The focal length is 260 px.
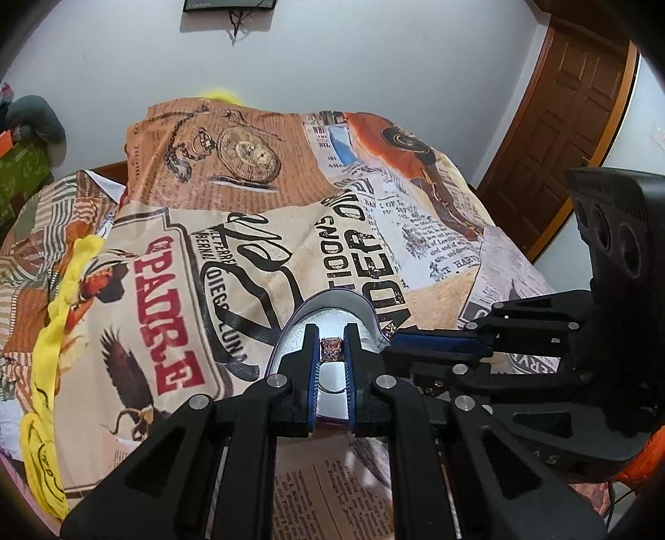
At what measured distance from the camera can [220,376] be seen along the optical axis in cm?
15.6

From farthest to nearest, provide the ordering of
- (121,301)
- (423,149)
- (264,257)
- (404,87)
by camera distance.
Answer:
(404,87) → (423,149) → (264,257) → (121,301)

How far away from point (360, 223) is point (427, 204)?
18.8cm

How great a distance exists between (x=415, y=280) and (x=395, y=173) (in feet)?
0.890

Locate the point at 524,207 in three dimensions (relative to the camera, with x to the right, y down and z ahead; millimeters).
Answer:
(1482, -466, 1538)

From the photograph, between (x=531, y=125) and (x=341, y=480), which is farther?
(x=531, y=125)

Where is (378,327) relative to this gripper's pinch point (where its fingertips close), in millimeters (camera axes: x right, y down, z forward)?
(33, 9, 53)

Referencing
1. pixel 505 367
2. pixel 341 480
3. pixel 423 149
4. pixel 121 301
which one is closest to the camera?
pixel 341 480

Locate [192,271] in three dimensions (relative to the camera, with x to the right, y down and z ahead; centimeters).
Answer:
(-11.5, 0.3, 18.7)

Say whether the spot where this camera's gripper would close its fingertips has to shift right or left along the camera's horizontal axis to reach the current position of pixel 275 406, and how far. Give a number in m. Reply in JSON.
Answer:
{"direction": "left", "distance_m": 0.018}

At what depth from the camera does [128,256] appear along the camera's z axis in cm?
22.1

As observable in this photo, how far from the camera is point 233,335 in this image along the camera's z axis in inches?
6.86

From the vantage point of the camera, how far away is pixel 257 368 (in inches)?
6.74

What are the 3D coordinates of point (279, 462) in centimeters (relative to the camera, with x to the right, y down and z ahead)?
(-3.3, 12.2, 12.3)

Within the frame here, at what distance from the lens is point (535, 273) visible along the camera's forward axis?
332 millimetres

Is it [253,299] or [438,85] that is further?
[438,85]

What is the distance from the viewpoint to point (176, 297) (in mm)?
168

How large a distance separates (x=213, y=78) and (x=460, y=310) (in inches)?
51.15

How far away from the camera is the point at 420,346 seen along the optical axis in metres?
0.131

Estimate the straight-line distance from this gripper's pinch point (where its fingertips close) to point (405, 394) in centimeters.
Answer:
6.3

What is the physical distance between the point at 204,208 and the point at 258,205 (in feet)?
0.287

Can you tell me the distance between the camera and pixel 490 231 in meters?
0.393

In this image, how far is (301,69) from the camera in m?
0.965

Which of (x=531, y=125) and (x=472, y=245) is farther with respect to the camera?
(x=531, y=125)

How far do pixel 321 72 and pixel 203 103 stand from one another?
91.3 centimetres

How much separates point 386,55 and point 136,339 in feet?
5.023

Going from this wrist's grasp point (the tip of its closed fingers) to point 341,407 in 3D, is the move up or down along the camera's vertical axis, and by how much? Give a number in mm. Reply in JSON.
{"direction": "down", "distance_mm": 52}
